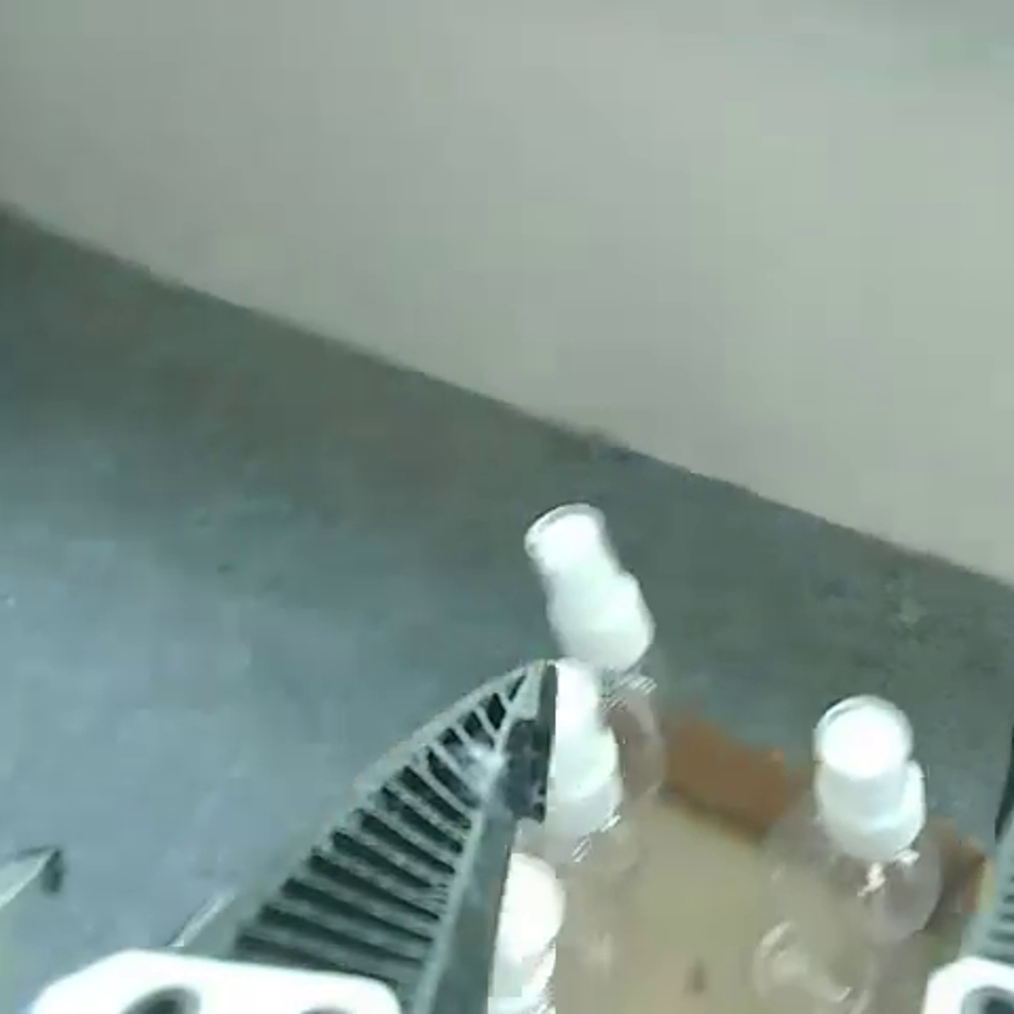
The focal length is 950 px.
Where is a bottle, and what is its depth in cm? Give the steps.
Pixel: (856, 860)
Endpoints: (765, 846), (941, 863)
Apparent size = sqrt((941 - 765)**2 + (863 - 846)**2) = 177 px
Physical size ~ 4.4 cm
Depth = focal length * physical size / apparent size = 950 * 4.4 / 177 = 23.6 cm
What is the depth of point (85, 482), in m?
0.428
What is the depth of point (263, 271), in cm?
51.1
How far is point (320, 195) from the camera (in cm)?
45.6
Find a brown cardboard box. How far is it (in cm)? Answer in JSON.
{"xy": [700, 903], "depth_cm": 30.6}
